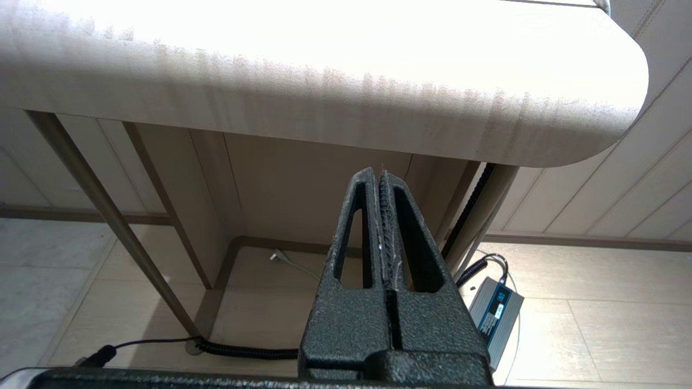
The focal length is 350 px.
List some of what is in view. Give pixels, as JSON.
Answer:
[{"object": "grey power adapter", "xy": [495, 316]}, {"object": "coiled black cable", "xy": [243, 349]}]

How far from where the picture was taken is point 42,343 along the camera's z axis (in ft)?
2.420

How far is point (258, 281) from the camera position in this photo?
83.5 cm

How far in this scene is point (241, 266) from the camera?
2.760ft
